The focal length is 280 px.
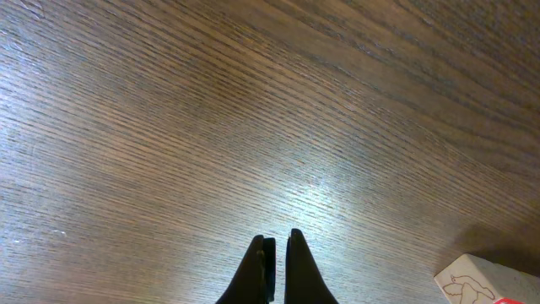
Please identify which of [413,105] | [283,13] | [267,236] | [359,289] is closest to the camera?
[283,13]

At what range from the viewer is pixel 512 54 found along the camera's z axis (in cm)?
11.1

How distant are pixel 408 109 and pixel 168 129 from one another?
10.3 cm

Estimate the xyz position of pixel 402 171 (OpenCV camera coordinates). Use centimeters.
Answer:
(6.6, 0.9, 13.6)

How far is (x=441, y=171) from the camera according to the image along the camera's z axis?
139mm

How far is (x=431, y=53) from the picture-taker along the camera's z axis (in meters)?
0.11

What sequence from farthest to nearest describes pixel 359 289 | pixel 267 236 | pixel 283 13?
pixel 359 289 → pixel 267 236 → pixel 283 13

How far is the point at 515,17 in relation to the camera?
10.4 cm

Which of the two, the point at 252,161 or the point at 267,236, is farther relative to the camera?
the point at 267,236

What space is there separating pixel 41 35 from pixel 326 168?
119mm

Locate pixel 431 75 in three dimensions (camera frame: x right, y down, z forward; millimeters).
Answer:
(67, -32, 112)

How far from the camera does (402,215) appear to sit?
152 mm

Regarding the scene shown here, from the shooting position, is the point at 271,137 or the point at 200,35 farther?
the point at 271,137

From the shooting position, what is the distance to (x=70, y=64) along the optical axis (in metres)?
0.10

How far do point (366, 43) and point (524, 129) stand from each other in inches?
3.78

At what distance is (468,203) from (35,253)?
234 millimetres

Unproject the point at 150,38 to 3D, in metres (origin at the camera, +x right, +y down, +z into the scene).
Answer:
(-0.041, -0.039, 0.094)

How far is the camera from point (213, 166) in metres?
0.12

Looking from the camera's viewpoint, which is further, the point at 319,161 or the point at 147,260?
the point at 147,260

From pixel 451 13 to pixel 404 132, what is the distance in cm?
4.9

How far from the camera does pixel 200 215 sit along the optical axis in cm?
13.7

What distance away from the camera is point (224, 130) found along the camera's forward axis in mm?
115

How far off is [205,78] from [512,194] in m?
0.18
